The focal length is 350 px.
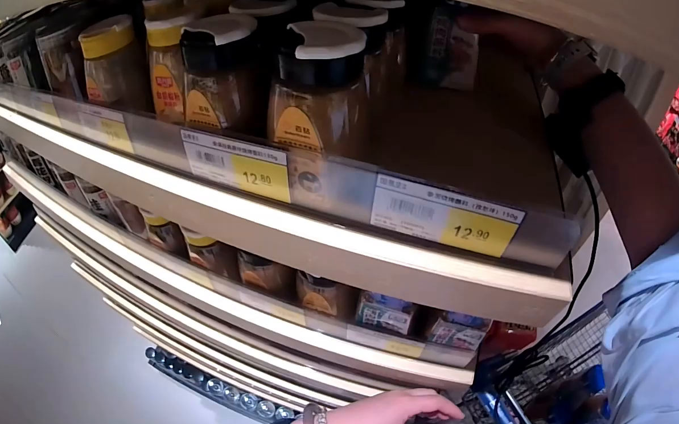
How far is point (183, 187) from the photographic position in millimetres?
224

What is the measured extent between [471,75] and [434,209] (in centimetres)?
19.3

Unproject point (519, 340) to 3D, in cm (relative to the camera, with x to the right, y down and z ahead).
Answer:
(50.0, 38.1, 85.6)

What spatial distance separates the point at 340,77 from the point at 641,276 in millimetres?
243

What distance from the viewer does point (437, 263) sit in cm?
18.7

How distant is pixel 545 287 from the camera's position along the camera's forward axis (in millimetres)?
171

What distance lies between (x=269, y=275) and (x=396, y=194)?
0.215 m

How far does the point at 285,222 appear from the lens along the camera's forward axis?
205mm

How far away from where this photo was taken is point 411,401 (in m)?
0.308

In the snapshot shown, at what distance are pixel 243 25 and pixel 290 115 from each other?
0.204 ft

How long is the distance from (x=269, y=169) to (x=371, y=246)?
0.237 feet

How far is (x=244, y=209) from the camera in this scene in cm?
21.1

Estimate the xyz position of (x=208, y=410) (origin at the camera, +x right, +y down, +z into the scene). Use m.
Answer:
(-0.527, 0.795, 1.155)

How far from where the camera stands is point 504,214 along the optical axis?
16.2 cm

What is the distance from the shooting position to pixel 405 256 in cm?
19.1

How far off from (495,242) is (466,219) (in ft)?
0.076

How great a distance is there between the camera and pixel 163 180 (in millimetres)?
227

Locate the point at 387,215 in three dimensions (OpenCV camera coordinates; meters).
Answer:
(0.026, 0.002, 0.190)
